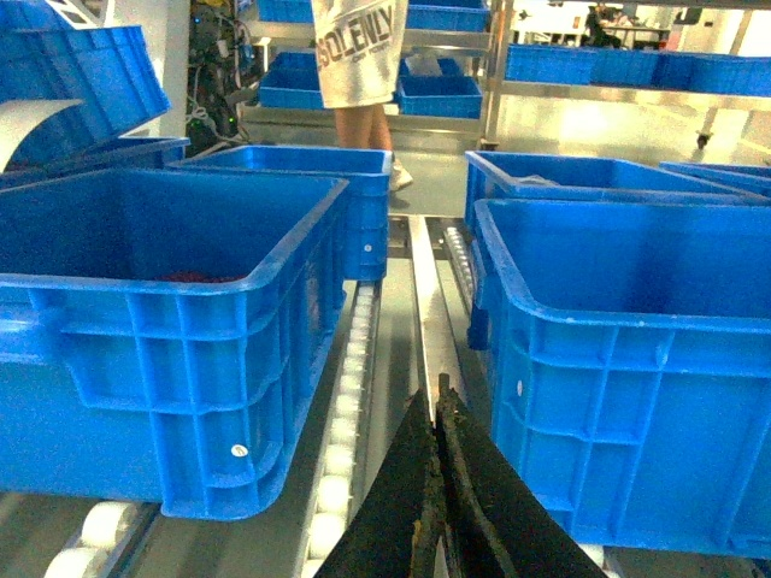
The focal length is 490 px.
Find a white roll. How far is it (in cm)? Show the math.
Pixel: (109, 520)
Edge pixels: (89, 513), (125, 535)
Span in pixels = √((125 - 89)² + (535 - 513)²) = 42 px
Real span ≈ 2.7 cm
Depth = focal length × real span / span in pixels = 490 × 2.7 / 42 = 31.5 cm
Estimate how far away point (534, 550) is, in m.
0.061
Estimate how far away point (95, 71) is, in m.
0.795
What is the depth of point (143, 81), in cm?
90.2
